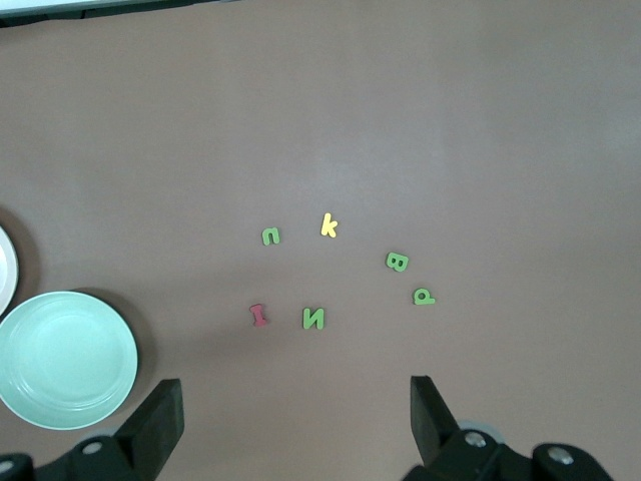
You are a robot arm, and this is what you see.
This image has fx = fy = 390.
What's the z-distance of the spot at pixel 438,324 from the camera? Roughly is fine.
607 millimeters.
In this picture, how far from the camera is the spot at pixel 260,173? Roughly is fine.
574 millimeters.
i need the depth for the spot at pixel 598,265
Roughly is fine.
620 millimeters.
